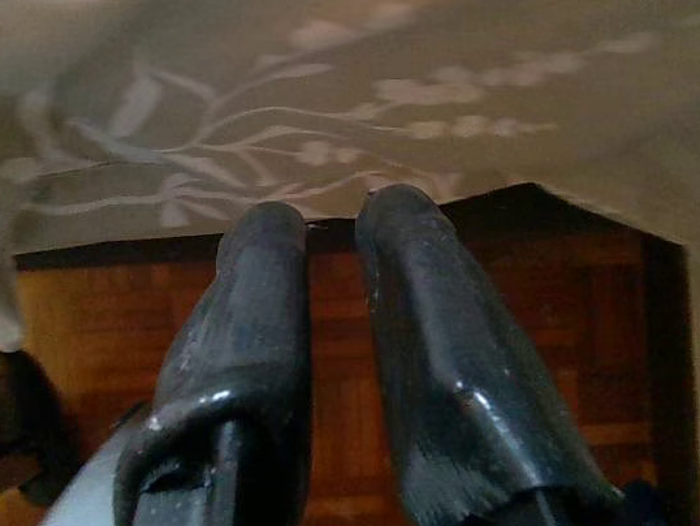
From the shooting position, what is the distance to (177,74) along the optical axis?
16.6 cm

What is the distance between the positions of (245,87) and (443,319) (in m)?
0.15

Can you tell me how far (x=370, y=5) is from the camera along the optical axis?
0.477 ft

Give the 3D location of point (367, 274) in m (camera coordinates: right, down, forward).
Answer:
(0.003, 0.002, 0.084)

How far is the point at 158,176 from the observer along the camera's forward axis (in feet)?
0.78

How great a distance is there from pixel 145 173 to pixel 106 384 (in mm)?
561

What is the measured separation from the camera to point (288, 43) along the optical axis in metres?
0.16

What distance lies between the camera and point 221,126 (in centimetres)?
20.7

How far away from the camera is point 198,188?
0.832 ft

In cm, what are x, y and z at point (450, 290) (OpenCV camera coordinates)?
(1.2, 0.3, 6.4)

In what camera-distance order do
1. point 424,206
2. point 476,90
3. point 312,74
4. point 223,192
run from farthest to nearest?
point 223,192, point 476,90, point 312,74, point 424,206

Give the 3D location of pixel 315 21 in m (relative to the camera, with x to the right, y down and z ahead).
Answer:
(-0.010, -0.071, 0.150)

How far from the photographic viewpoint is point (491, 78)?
0.663 feet

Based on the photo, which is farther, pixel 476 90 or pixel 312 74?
pixel 476 90

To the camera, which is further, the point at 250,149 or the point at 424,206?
the point at 250,149

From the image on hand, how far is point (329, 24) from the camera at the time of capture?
15.1 cm

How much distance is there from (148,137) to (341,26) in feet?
0.31

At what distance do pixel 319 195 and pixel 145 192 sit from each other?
0.290 ft

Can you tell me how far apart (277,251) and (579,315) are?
778mm

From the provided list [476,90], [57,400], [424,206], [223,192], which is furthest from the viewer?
[57,400]

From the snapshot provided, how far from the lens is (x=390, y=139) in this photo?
238mm

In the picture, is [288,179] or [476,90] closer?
[476,90]

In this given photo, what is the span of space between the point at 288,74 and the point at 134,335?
60.7 cm
